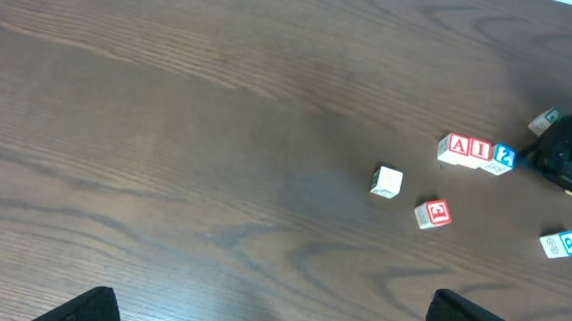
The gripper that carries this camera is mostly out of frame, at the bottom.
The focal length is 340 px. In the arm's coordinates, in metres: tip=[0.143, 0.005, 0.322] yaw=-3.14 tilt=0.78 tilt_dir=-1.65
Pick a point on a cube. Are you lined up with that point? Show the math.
Cube: at (431, 212)
Going straight down, the gripper lands at: (243, 298)
Gap right in the picture ≈ 0.236 m
Gap up in the picture ≈ 0.108 m
Picture right, in the arm's axes = (cos(yaw), sin(yaw)) = (cos(-3.14), sin(-3.14)) = (-1.000, -0.002)
Picture up, in the arm's axes = (-sin(yaw), cos(yaw)) = (0.002, -1.000)
Move = gap right * picture right + gap up * picture up = 0.236 * (-1.000, -0.002) + 0.108 * (0.002, -1.000) = (-0.236, -0.108) m
Goal = tip + move = (0.143, 0.005) + (-0.236, -0.108) = (-0.093, -0.103) m
Distance to move = sqrt((-0.236)^2 + (-0.108)^2) = 0.260 m
Lined up (within 0.02 m)? 0.260 >= 0.02, so no
